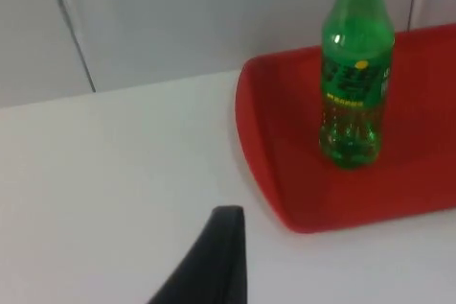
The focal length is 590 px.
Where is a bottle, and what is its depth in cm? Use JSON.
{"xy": [357, 28], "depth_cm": 48.5}
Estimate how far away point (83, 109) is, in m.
0.682
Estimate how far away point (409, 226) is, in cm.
55.3
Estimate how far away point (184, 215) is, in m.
0.573
